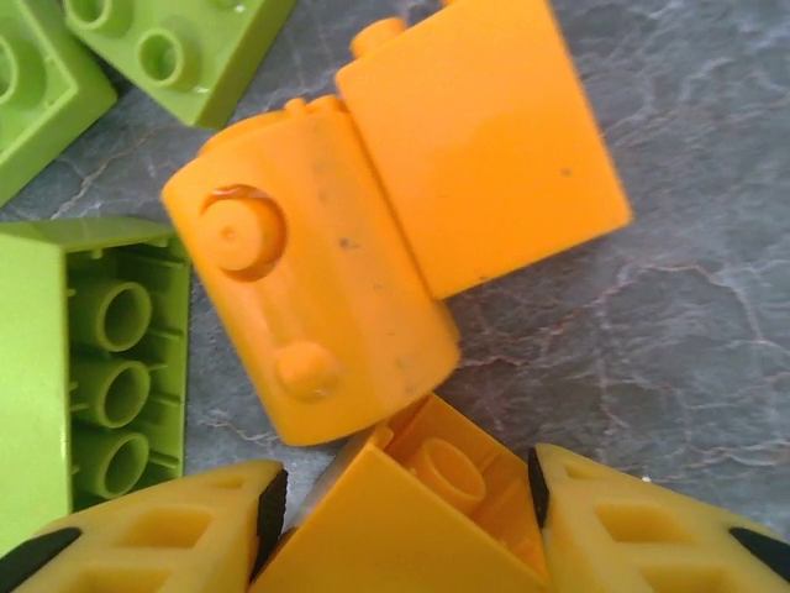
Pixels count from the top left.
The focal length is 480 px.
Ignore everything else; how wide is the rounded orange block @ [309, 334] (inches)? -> 1.2 inches
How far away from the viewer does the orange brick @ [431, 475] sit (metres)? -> 0.078 metres
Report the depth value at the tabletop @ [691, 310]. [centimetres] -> 8.2 centimetres
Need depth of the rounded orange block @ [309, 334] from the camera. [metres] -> 0.067 metres
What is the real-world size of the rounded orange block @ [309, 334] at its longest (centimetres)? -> 4.7 centimetres
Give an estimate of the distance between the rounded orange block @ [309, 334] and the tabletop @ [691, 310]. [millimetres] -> 65 millimetres
